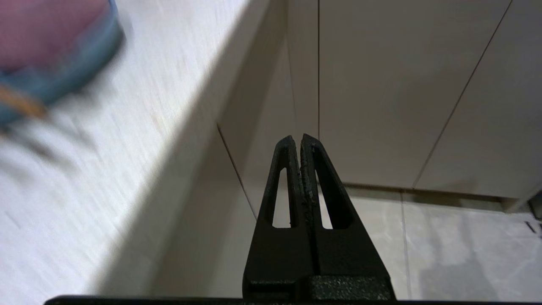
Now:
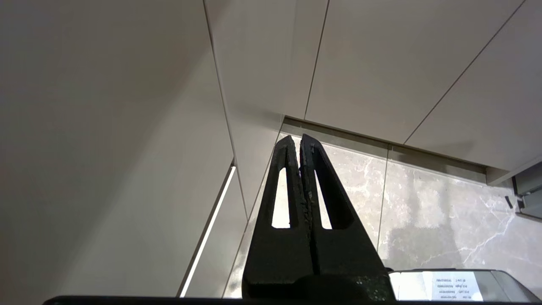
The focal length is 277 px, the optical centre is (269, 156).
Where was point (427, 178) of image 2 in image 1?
[443, 215]
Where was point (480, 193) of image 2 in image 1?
[499, 222]
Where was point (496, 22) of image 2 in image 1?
[456, 92]
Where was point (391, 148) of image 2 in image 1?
[404, 191]
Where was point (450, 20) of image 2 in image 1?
[419, 95]
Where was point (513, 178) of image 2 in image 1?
[529, 202]
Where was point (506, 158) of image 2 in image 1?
[512, 187]
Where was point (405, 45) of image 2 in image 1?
[389, 116]
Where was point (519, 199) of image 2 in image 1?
[540, 222]
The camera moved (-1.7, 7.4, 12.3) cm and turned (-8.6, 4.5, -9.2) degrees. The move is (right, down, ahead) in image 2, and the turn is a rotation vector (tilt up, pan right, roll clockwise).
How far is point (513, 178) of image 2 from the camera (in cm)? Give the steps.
Match in image 1: (529, 202)
Lens distortion: small
Corrected for the turn = (529, 202) rotated by (8.6, -4.5, 9.2) degrees = (479, 194)
Disparity in x = 479 - 513 = -34 px
Pixels from centre = 479 - 269 = 210 px
Depth = (focal length * move right - pixels from centre * move ahead) / disparity = (277 * (-1.7) - 210 * 12.3) / (-34) = (-470.9 - 2583) / (-34) = -3053.9 / (-34) = 89.8 cm
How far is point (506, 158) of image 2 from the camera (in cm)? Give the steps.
Match in image 1: (512, 187)
Lens distortion: small
Corrected for the turn = (512, 187) rotated by (8.6, -4.5, 9.2) degrees = (469, 179)
Disparity in x = 469 - 506 = -37 px
Pixels from centre = 469 - 269 = 200 px
Depth = (focal length * move right - pixels from centre * move ahead) / disparity = (277 * (-1.7) - 200 * 12.3) / (-37) = (-470.9 - 2460) / (-37) = -2930.9 / (-37) = 79.2 cm
